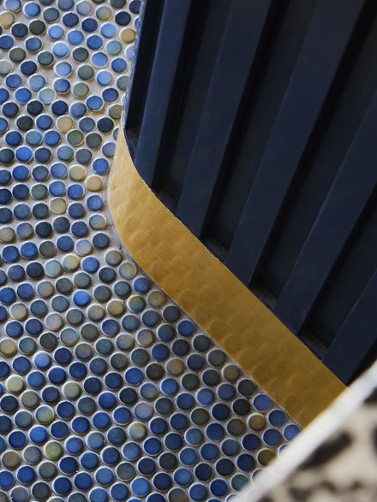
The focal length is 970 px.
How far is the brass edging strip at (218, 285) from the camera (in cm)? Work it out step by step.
Endpoints: (110, 174), (319, 413)
Actual span ≈ 27.3 cm
Apparent span = √((319 - 110)² + (413 - 174)²) = 317 px
Distance from the camera = focal length × actual span / apparent span = 970 × 27.3 / 317 = 83.5 cm
